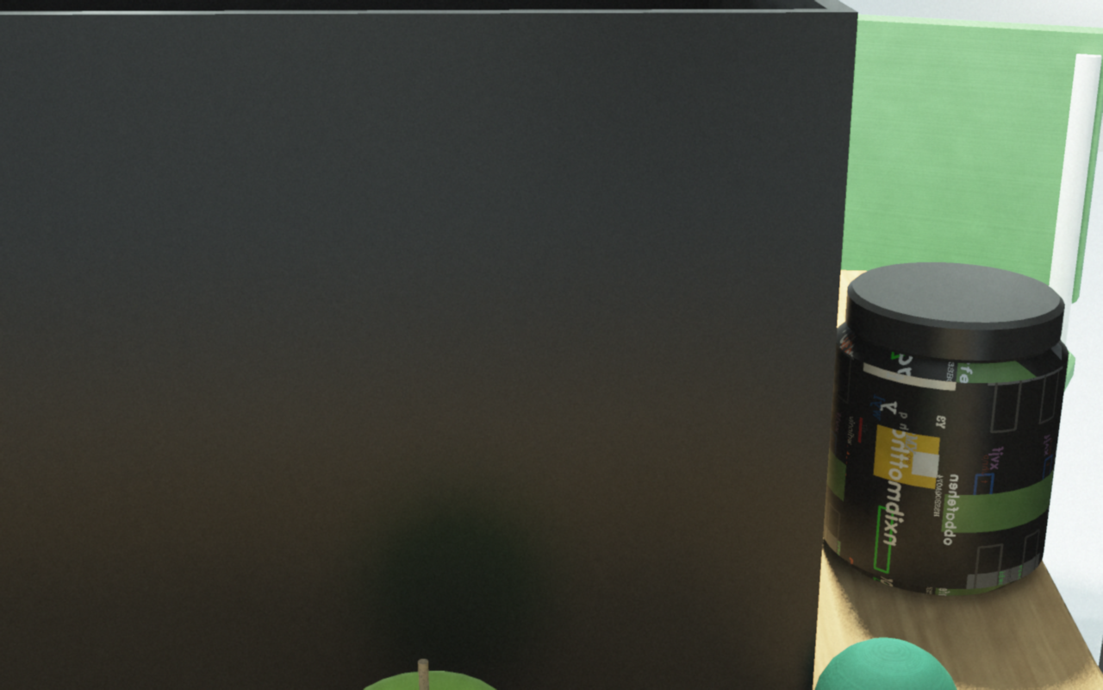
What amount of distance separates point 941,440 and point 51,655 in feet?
0.98

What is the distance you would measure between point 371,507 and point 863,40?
4.954 feet

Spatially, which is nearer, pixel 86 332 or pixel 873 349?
pixel 86 332

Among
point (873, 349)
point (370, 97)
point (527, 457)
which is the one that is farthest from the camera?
point (873, 349)

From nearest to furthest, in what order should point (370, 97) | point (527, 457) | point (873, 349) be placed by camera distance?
point (370, 97) < point (527, 457) < point (873, 349)

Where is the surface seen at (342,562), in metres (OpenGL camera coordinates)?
(-0.060, -0.062, -0.410)

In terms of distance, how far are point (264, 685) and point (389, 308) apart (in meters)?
0.12

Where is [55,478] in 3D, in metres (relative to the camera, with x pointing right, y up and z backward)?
(-0.138, -0.037, -0.401)

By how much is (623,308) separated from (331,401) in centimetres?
8.4

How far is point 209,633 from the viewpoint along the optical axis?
1.369 feet

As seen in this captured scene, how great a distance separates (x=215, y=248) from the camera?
37.8 cm

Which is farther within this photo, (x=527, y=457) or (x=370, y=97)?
(x=527, y=457)

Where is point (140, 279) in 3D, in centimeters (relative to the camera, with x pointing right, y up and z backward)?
(-10.9, 1.7, -38.1)

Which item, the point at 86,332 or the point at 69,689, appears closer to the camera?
the point at 86,332

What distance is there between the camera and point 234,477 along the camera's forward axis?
1.314 ft

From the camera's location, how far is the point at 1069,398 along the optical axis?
9.384 ft

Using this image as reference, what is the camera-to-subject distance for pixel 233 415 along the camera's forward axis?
0.39 metres

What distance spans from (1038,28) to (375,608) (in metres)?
1.48

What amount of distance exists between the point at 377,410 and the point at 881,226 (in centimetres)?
153.6

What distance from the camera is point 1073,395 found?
287.8 cm

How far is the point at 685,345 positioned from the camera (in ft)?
1.27

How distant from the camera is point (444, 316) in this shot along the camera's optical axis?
0.39m

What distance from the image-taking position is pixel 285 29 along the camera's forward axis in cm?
35.9
